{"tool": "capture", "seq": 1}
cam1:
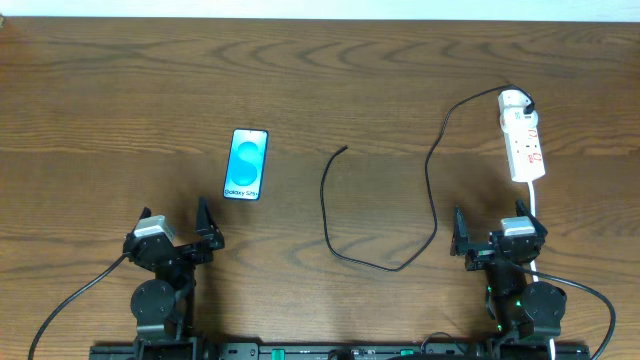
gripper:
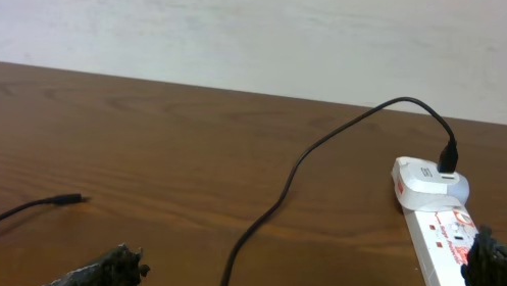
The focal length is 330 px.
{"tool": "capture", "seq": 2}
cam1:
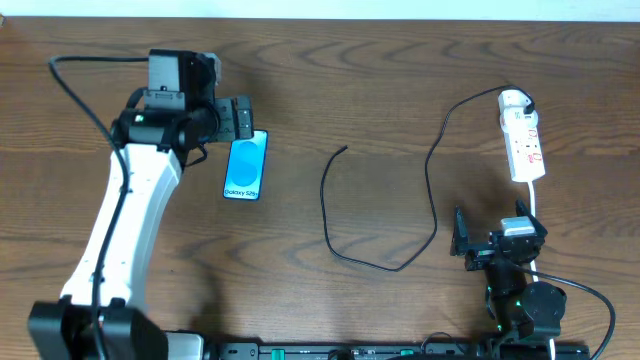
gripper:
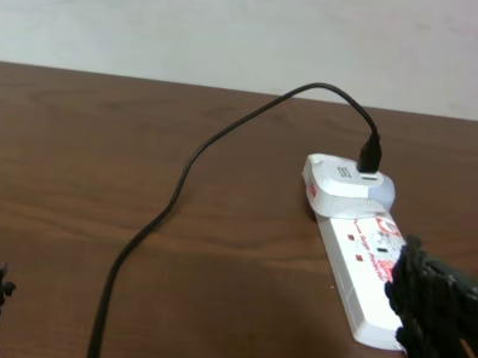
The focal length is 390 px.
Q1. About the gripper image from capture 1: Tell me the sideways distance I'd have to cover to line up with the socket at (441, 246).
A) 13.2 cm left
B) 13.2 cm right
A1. B) 13.2 cm right

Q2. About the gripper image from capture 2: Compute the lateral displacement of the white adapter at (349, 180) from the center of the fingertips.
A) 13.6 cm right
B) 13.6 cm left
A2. A) 13.6 cm right

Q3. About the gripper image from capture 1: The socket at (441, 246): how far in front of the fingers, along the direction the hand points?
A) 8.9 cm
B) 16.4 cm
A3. B) 16.4 cm

